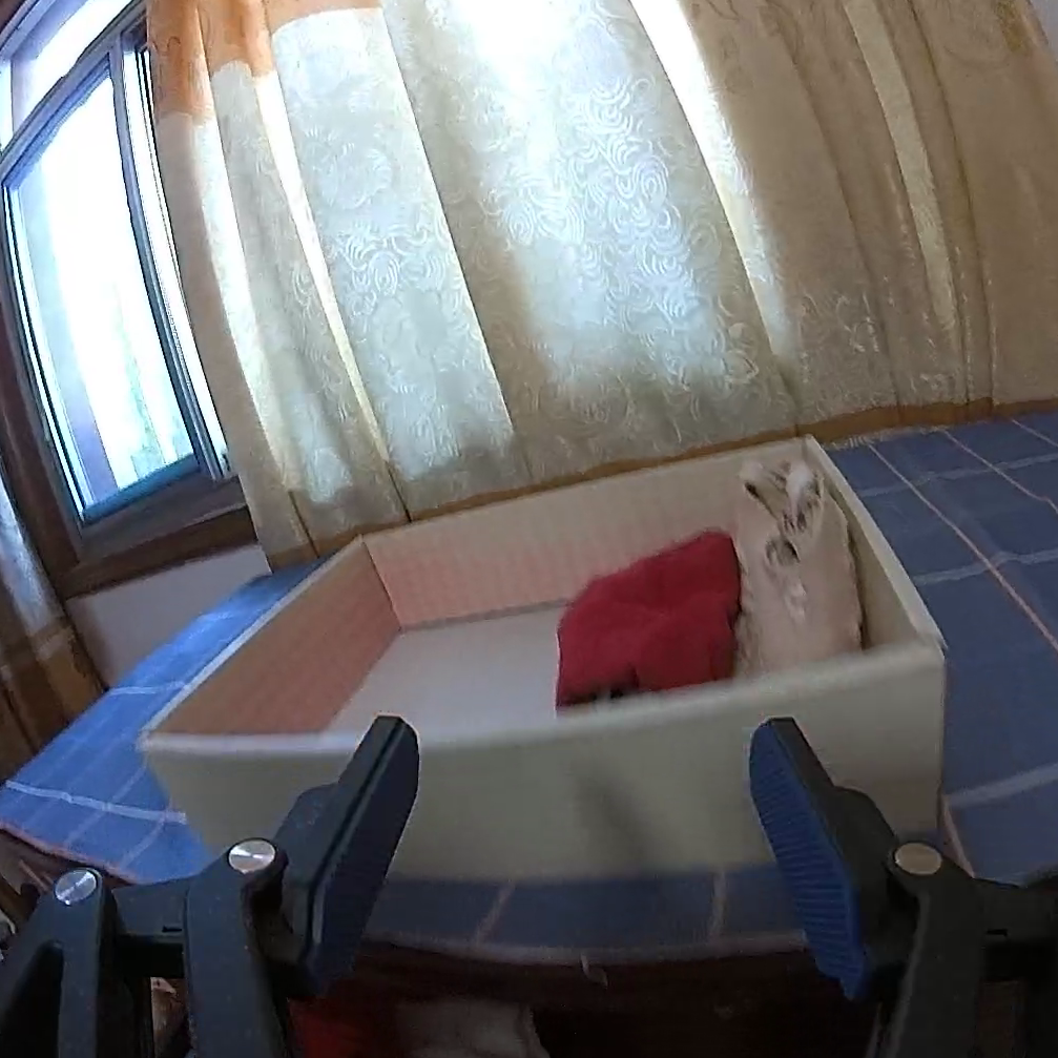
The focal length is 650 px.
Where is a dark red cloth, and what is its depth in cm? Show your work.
Location: (652, 625)
Edges: (558, 631), (740, 602)
Span in the image = sqrt((740 - 558)^2 + (631 - 602)^2) = 184 px
True span ≈ 8.7 cm
Distance = focal length * true span / span in the image = 650 * 8.7 / 184 = 30.7 cm
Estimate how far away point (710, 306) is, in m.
0.61
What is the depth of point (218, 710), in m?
0.32
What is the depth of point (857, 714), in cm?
17.9
